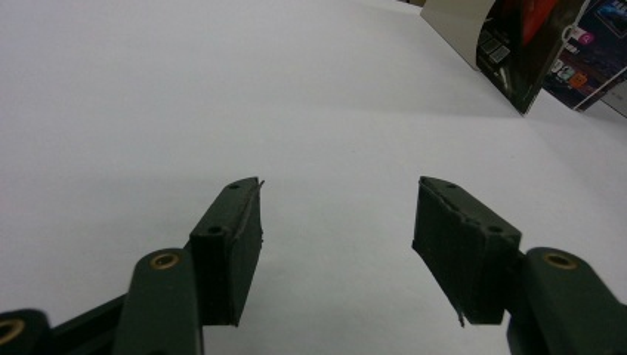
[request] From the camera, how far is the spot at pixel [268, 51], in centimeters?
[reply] approx. 23.9 cm
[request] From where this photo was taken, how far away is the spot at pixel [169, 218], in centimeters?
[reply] approx. 12.7 cm
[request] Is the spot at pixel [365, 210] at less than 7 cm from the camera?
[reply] no
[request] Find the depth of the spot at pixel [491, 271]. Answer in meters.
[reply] approx. 0.072 m
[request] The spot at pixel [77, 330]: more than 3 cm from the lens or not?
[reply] yes
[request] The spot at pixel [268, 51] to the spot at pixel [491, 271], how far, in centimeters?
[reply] approx. 21.6 cm
